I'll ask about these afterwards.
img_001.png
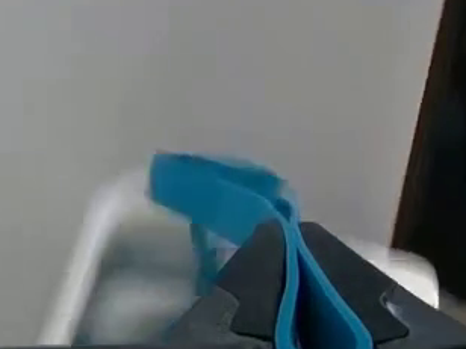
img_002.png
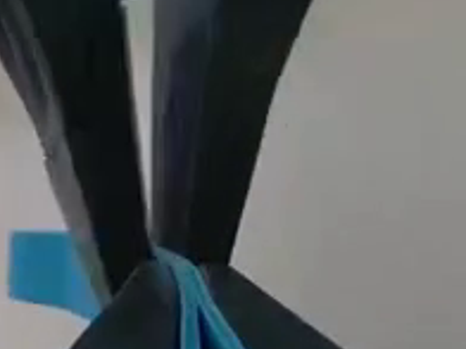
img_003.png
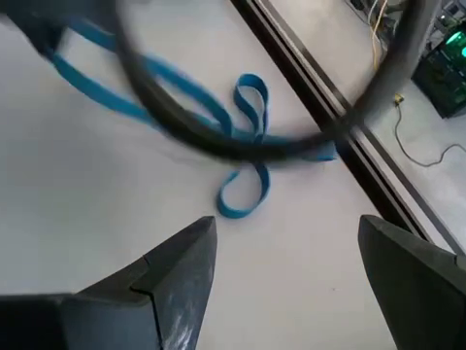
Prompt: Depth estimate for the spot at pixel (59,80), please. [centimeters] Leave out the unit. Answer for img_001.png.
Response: 25.9

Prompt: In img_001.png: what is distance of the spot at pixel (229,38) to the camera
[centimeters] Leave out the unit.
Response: 30.1

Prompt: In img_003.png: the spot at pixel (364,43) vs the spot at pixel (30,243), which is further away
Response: spot at pixel (364,43)

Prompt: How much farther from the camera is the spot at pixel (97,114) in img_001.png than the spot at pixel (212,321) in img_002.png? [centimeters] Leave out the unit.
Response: 18.1

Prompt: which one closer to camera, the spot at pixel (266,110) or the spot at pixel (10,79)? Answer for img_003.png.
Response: spot at pixel (10,79)

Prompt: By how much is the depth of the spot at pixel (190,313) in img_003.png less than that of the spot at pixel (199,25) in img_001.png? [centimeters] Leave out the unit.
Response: 20.8

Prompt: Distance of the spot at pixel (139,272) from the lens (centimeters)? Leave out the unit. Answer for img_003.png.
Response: 6.9

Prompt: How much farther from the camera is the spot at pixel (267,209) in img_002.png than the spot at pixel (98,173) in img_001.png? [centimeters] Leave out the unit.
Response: 6.2

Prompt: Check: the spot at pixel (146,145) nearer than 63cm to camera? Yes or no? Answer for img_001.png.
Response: Yes

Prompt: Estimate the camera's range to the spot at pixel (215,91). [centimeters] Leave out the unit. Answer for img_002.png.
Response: 11.9

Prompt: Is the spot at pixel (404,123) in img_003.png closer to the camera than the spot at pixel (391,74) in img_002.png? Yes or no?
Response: No

